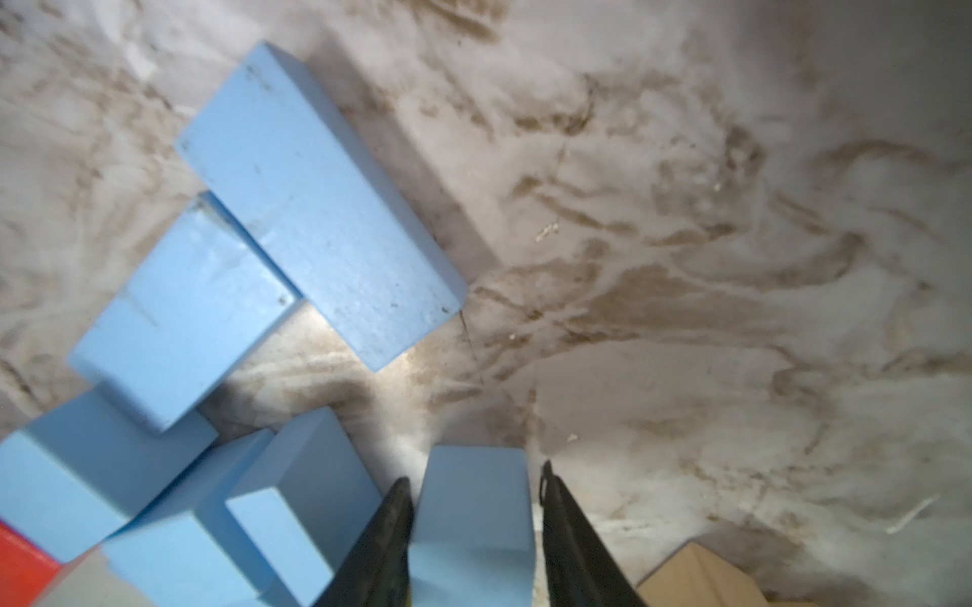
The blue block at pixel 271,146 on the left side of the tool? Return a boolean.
True
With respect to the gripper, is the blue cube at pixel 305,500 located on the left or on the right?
Left
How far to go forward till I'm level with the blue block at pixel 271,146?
Roughly 0.01 m
